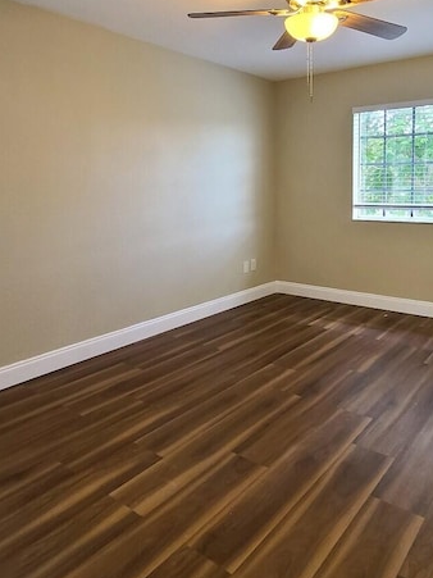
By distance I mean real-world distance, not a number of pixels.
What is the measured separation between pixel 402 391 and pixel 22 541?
6.88ft

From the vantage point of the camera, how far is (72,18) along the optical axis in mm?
3140

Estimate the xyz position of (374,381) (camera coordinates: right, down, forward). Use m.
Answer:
(1.05, 0.58, 2.98)

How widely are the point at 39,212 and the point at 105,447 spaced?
166 cm

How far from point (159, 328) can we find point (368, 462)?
2.34 m

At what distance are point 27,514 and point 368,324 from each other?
299 cm

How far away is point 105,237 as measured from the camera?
12.0 ft

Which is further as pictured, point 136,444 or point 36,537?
point 136,444

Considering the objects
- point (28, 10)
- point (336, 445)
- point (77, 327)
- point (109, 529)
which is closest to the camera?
point (109, 529)

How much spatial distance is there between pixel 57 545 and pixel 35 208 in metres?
2.10

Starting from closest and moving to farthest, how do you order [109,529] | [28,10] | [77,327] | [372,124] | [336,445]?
[109,529] < [336,445] < [28,10] < [77,327] < [372,124]

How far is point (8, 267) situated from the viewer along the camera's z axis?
3.15 meters

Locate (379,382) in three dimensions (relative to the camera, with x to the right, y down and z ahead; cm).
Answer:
(107, 59, 296)

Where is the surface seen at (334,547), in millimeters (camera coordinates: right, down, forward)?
(440, 914, 1743)

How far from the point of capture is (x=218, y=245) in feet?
15.1

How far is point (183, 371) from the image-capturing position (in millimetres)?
3332

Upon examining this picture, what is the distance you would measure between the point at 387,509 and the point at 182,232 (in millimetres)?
2893

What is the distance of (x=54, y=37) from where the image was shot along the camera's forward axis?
3.08m

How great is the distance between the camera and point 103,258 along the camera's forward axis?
3.67 meters

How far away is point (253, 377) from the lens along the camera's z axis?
10.3ft

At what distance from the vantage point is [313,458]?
2254 mm

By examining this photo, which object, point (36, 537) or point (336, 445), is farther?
point (336, 445)

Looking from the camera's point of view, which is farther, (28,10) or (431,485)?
(28,10)
